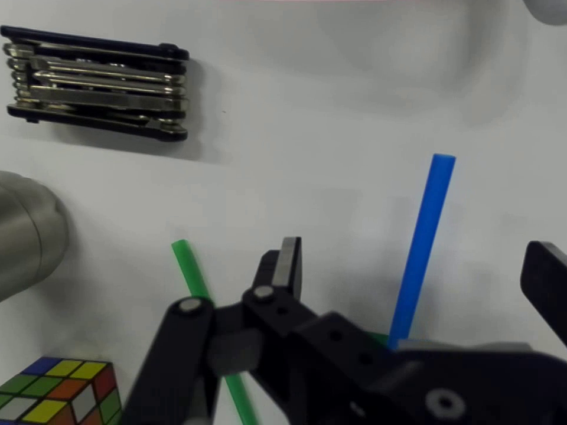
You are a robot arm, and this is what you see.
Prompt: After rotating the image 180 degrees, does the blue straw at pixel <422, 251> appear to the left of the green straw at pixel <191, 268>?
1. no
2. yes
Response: 2.

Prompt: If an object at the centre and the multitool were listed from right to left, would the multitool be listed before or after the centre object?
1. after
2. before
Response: 1.

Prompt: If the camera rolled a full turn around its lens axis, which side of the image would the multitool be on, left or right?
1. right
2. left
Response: 2.

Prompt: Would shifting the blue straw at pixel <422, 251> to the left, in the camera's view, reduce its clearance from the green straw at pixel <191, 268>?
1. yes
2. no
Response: 1.

